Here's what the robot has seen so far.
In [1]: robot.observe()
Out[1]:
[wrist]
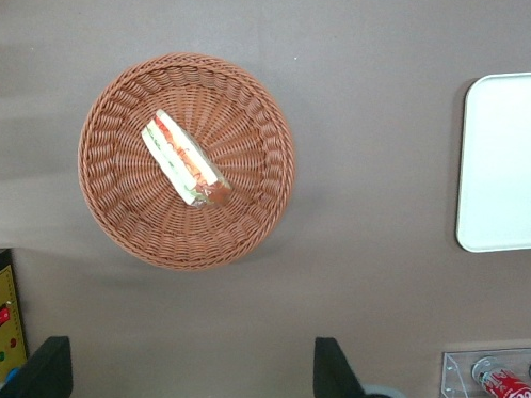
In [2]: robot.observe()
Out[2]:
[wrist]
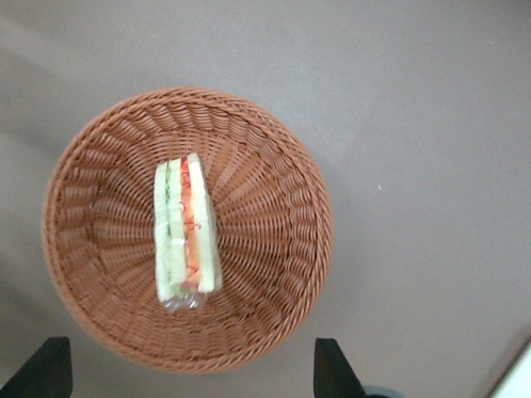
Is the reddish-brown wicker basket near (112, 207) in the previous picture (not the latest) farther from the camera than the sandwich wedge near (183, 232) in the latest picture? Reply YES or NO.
YES
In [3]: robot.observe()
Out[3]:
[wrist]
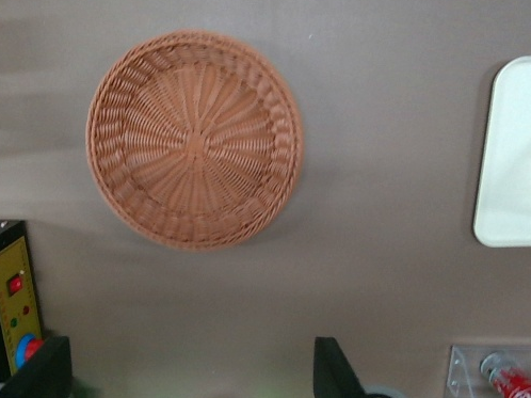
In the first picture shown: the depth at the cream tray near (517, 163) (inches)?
24.3
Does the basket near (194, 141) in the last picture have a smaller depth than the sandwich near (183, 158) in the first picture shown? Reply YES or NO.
NO
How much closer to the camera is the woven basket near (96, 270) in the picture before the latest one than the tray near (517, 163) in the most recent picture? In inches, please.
4.7
